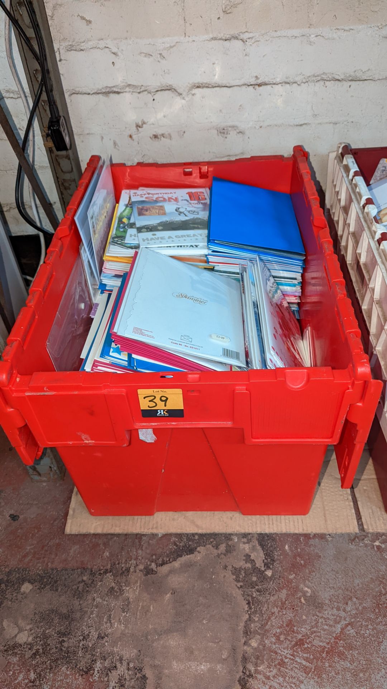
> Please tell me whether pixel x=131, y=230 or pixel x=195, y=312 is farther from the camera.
pixel x=131, y=230
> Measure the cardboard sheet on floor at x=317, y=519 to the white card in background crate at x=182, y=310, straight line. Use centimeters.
33.1
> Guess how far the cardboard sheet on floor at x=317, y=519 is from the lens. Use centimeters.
88.3
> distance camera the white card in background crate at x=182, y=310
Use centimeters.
84.7
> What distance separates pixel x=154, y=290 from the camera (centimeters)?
86.2
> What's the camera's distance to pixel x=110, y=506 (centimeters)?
88.7
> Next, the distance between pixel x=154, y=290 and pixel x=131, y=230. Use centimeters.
16.1
